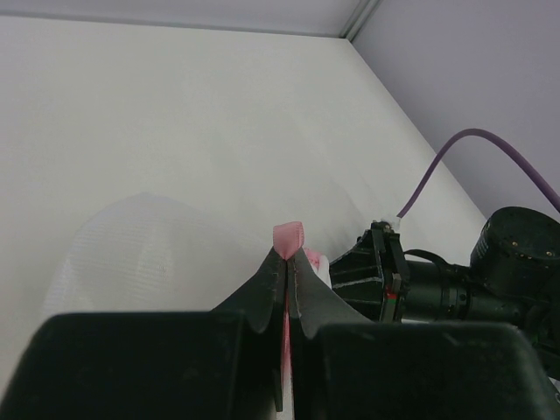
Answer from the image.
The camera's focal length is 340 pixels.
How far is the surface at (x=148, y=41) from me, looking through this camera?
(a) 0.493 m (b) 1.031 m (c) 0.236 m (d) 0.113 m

(a) 0.493 m

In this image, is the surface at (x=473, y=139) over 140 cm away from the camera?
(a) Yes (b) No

(b) No

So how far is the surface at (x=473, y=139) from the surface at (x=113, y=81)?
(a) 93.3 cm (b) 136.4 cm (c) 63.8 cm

(c) 63.8 cm

